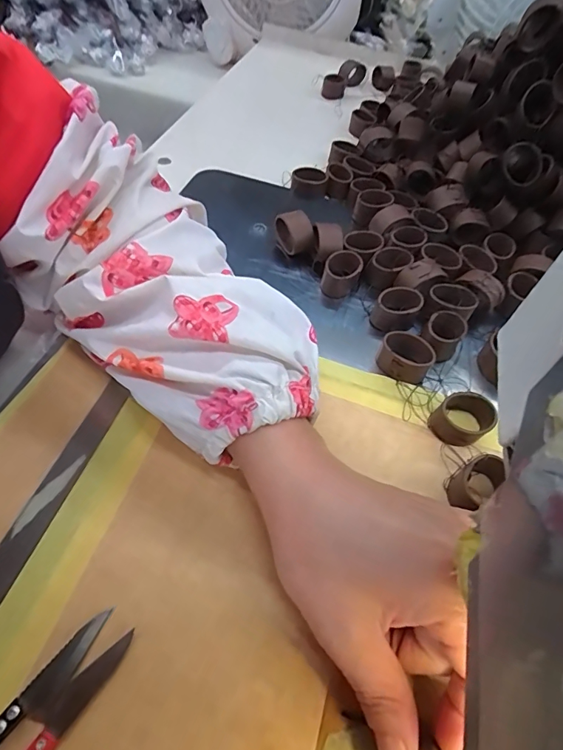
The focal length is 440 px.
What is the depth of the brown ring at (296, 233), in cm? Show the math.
Edge pixels: (293, 210), (293, 256)
Real size ~ 3.4 cm
Apparent size = 256 - 210 = 46 px
Distance from the camera = focal length * real size / apparent size = 440 * 3.4 / 46 = 32.5 cm
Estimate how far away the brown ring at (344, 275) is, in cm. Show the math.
Edge pixels: (341, 249), (341, 299)
Real size ~ 3.5 cm
Apparent size = 299 - 249 = 50 px
Distance from the camera = focal length * real size / apparent size = 440 * 3.5 / 50 = 30.8 cm
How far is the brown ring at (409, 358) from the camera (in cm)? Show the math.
Edge pixels: (380, 346), (431, 367)
Real size ~ 3.4 cm
Apparent size = sqrt((431 - 380)**2 + (367 - 346)**2) = 55 px
Distance from the camera = focal length * real size / apparent size = 440 * 3.4 / 55 = 27.2 cm
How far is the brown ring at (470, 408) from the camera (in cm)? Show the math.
Edge pixels: (427, 419), (497, 419)
Real size ~ 3.9 cm
Apparent size = 497 - 427 = 70 px
Distance from the camera = focal length * real size / apparent size = 440 * 3.9 / 70 = 24.5 cm
